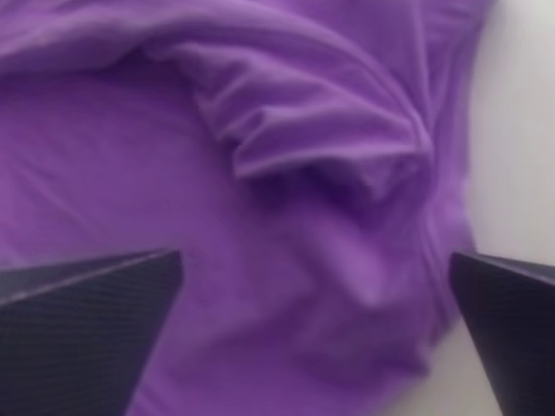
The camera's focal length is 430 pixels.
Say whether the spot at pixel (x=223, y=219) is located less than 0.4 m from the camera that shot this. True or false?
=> true
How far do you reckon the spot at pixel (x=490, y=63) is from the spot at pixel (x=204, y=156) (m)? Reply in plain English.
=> The spot at pixel (x=490, y=63) and the spot at pixel (x=204, y=156) sit about 0.135 m from each other.
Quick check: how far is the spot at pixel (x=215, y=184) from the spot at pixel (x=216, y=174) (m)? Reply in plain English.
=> The real-world distance between the spot at pixel (x=215, y=184) and the spot at pixel (x=216, y=174) is approximately 0.005 m.
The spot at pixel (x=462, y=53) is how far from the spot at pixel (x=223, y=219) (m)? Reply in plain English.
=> distance from the spot at pixel (x=223, y=219) to the spot at pixel (x=462, y=53) is roughly 0.126 m
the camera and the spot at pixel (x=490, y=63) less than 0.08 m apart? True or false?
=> false
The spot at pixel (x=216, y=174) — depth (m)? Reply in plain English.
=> The spot at pixel (x=216, y=174) sits 0.190 m from the camera.
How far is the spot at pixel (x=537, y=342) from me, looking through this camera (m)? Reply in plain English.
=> From the viewpoint of this photo, the spot at pixel (x=537, y=342) is 0.066 m away.
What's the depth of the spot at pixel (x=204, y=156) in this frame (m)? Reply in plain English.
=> The spot at pixel (x=204, y=156) appears at a camera distance of 0.195 m.
